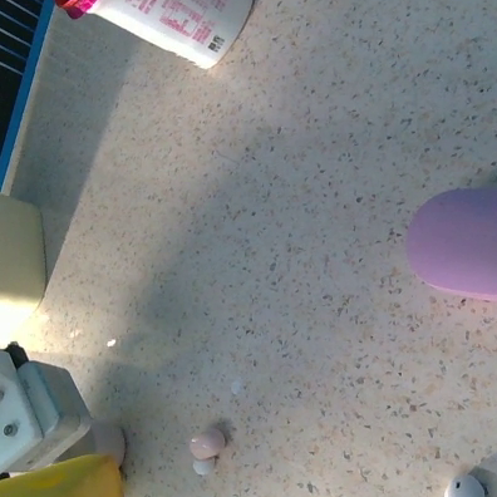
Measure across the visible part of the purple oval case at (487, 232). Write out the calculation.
Real span ≈ 4.2 cm
Edge pixels: (487, 187), (487, 299)
Apparent span = 299 − 187 = 112 px
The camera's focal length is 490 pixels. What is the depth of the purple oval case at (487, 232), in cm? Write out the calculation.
Distance from the camera = focal length × real span / apparent span = 490 × 4.2 / 112 = 18.4 cm
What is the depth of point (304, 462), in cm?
24.2
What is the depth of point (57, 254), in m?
0.446
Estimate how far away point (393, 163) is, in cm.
23.9
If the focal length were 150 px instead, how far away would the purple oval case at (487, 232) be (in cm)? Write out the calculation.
Distance from the camera = focal length × real span / apparent span = 150 × 4.2 / 112 = 5.6 cm
